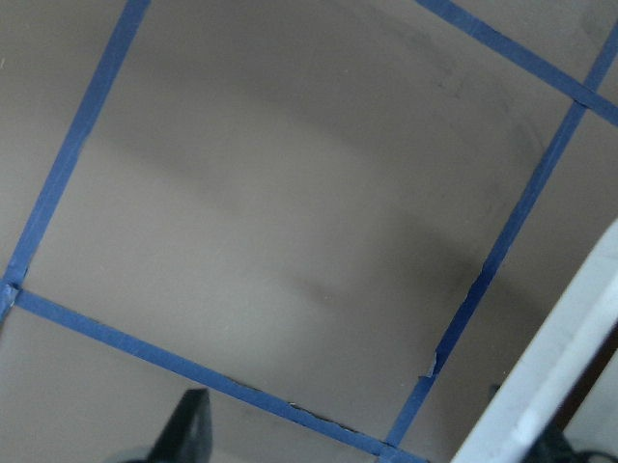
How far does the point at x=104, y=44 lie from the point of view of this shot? about 0.226 m
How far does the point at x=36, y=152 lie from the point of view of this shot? about 0.230 m
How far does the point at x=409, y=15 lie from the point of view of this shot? about 0.241 m
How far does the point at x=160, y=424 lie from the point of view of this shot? about 0.261 m
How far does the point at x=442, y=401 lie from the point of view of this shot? about 0.279 m
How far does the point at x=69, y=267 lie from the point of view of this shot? about 0.241 m
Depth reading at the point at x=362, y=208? about 0.254 m
